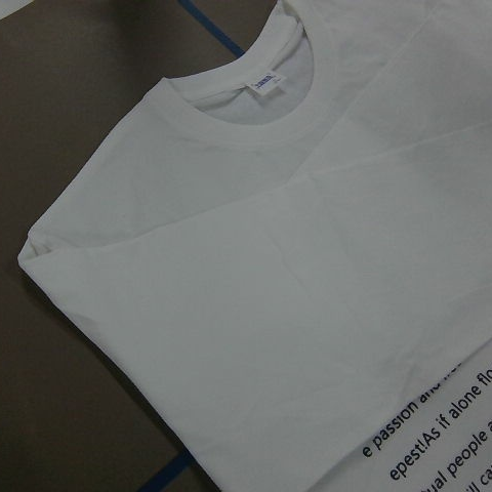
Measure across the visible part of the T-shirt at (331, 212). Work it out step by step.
Real size ~ 31.9 cm
Edge pixels: (207, 71), (461, 360)
Apparent size = sqrt((461 - 207)**2 + (360 - 71)**2) = 385 px
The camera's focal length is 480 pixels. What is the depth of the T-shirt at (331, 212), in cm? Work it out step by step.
Distance = focal length * real size / apparent size = 480 * 31.9 / 385 = 39.8 cm
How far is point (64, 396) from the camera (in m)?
0.33
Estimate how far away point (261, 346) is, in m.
0.35
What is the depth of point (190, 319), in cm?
35.3
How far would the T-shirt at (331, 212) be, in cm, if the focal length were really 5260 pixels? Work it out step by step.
Distance = focal length * real size / apparent size = 5260 * 31.9 / 385 = 435.8 cm
